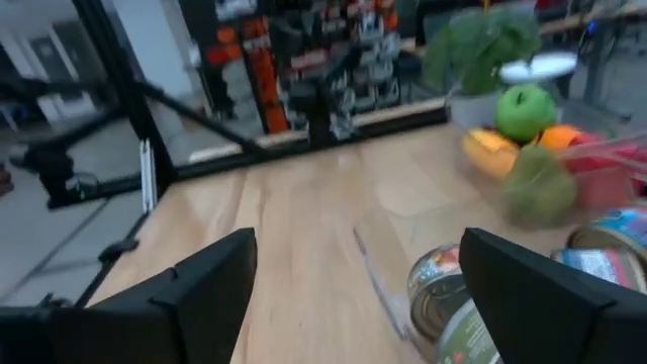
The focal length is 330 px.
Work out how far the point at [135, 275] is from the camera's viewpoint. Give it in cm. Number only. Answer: 46.5
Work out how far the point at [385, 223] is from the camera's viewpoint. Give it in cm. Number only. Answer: 45.5
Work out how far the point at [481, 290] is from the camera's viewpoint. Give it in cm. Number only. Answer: 9.1
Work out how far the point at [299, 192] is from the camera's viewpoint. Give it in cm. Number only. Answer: 58.1
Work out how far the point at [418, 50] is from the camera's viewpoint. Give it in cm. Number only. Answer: 216.1
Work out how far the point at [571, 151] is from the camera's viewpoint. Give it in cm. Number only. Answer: 36.9
